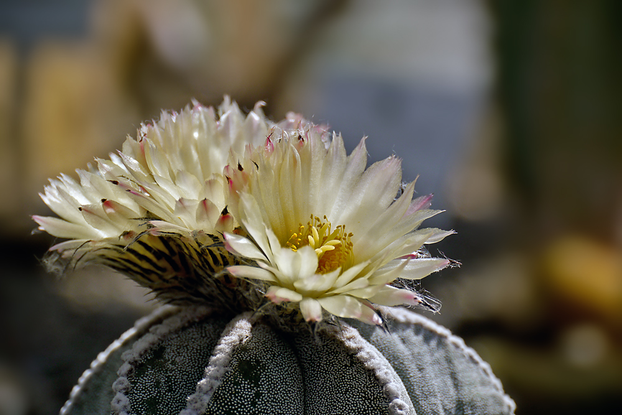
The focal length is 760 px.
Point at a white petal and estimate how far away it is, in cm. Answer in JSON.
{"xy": [394, 297], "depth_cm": 14.9}
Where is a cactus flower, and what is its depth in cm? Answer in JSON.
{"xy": [329, 224], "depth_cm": 16.3}
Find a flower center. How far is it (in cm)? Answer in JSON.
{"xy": [324, 244], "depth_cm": 16.0}
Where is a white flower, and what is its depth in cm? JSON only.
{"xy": [156, 200], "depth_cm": 15.7}
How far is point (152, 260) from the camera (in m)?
0.17
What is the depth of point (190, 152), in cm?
16.8
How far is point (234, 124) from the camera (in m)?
0.18
